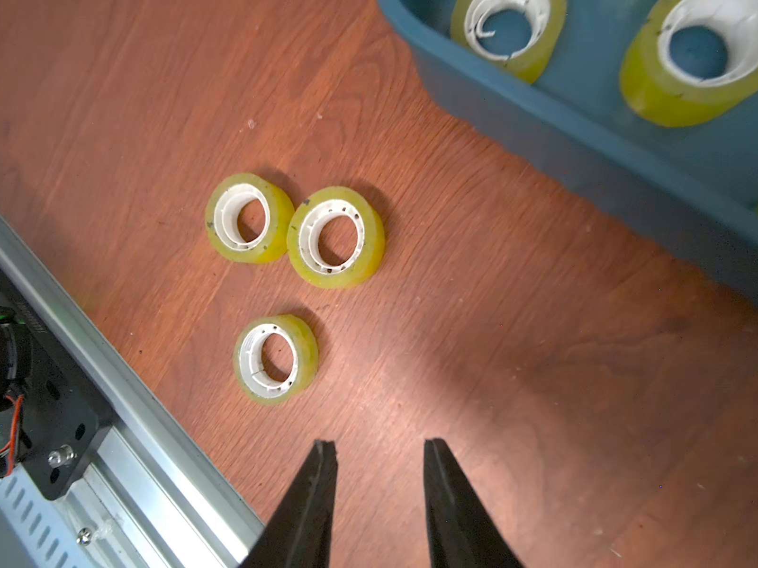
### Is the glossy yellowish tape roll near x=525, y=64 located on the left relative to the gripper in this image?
no

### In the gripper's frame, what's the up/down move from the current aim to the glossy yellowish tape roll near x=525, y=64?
Estimate: 4.1 in up.

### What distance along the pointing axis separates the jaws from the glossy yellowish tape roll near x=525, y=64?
Still 4.0 in.

